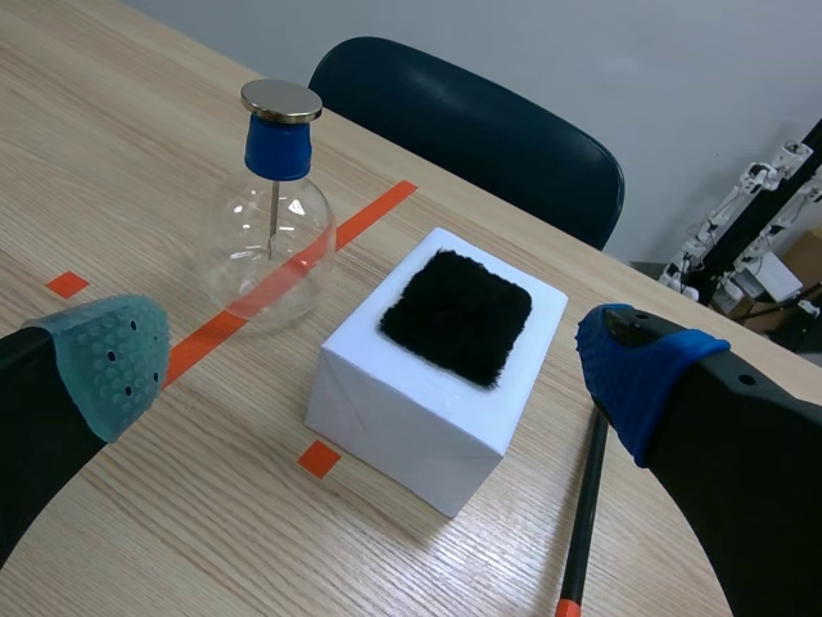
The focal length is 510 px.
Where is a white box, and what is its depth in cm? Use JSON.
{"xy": [432, 429], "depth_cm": 26.4}
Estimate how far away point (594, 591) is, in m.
0.296
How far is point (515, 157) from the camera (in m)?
0.617
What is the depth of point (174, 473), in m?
0.279
